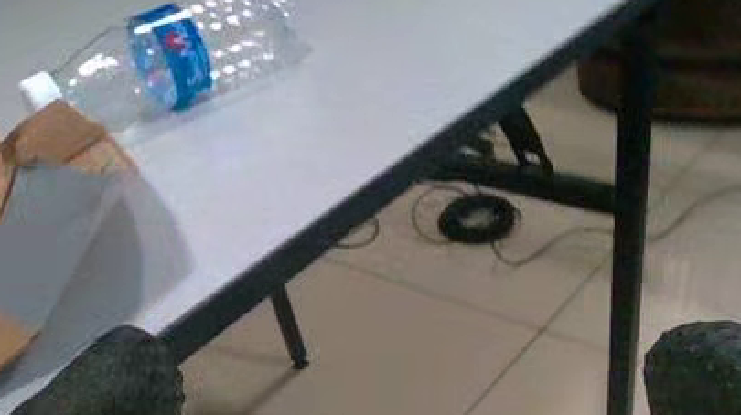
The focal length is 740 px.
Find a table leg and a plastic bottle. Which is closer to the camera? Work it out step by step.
Table leg: pixel (632, 161), depth ≈ 65.4 cm
Plastic bottle: pixel (176, 55), depth ≈ 39.0 cm
Comparison: 39.0 < 65.4
Closer to the camera: plastic bottle
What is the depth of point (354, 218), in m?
0.307
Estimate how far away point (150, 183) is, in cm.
34.1
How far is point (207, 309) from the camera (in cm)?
26.0
